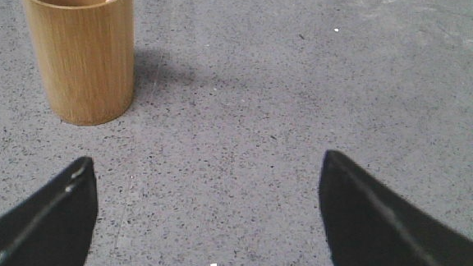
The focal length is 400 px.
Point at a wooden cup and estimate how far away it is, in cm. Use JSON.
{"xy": [81, 33], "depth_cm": 29.6}
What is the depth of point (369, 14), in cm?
56.7
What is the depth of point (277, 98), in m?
0.425
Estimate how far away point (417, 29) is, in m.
0.553
